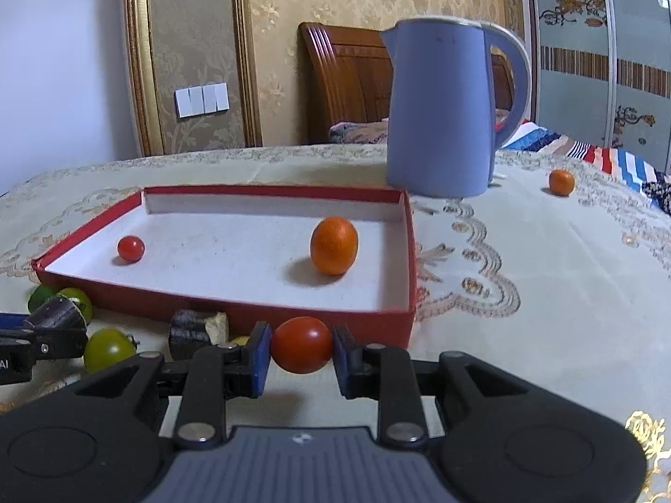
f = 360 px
Input: Seen from in front of a backlit sign showing this photo, does the small red cherry tomato at (x=131, y=249) appear to the left or right of the red oval tomato at (x=301, y=343)?
Output: Left.
Input: If columns are counted from the image's right edge, is the orange kumquat-like fruit at (x=334, y=245)'s column number minus the small orange fruit at (x=562, y=182)'s positive or negative?
Output: Positive.
Input: If a waterline drawn on the image rose steadily from its bottom edge, which of the small red cherry tomato at (x=131, y=249) or the red oval tomato at (x=301, y=343) would it reach last?
Output: The small red cherry tomato.
Input: To drag the small red cherry tomato at (x=131, y=249) toward the middle of the image, which side of it do you hold, right or left?
Output: Right.
Input: A vertical line sweeps across the photo from right to left. Which does it reach last, the small orange fruit at (x=562, y=182) or the red oval tomato at (x=301, y=343)?
Output: The red oval tomato.
Input: To focus on the small red cherry tomato at (x=131, y=249) instead of the red oval tomato at (x=301, y=343), should a photographer set the lens farther or nearer?
Output: Farther.
